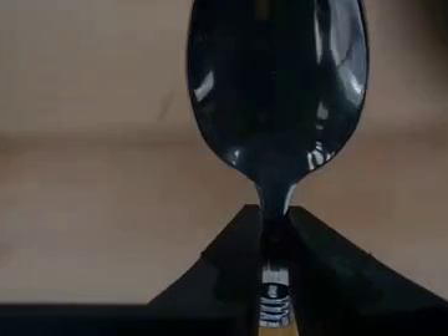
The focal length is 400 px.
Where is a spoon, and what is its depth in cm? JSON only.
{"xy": [276, 55], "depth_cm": 8.8}
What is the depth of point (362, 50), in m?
0.090
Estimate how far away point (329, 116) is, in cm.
9.0
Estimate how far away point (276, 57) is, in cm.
8.8
